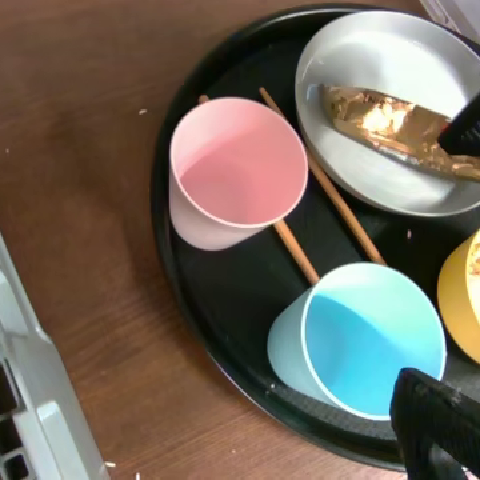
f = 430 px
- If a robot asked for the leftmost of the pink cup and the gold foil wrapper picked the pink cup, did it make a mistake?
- No
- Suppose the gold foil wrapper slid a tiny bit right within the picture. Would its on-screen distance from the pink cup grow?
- Yes
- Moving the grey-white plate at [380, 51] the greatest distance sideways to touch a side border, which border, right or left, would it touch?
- Left
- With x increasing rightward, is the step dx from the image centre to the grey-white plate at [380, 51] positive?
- Yes
